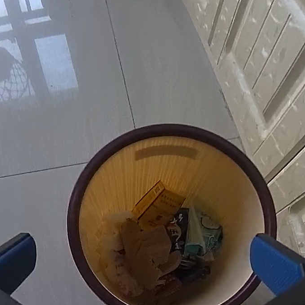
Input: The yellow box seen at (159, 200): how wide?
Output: 7.8 centimeters
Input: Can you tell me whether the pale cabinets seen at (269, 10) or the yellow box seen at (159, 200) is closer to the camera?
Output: the pale cabinets
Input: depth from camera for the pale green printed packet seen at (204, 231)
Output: 51.2 centimeters
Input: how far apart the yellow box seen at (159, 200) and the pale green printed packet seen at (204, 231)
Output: 9.0 centimeters
